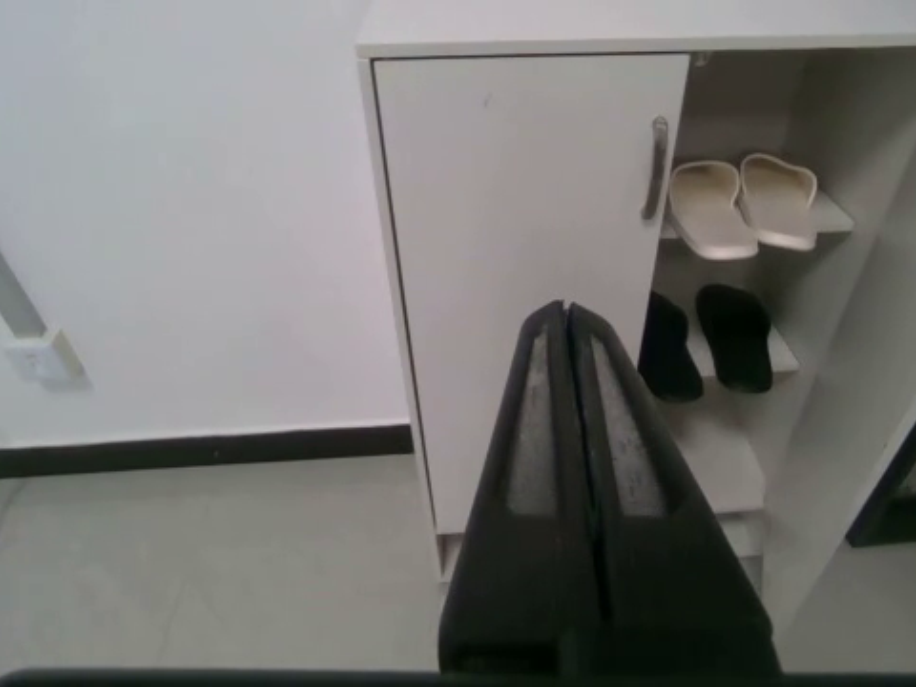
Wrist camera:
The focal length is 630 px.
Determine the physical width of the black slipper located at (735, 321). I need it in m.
0.074

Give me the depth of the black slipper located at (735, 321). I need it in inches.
32.1

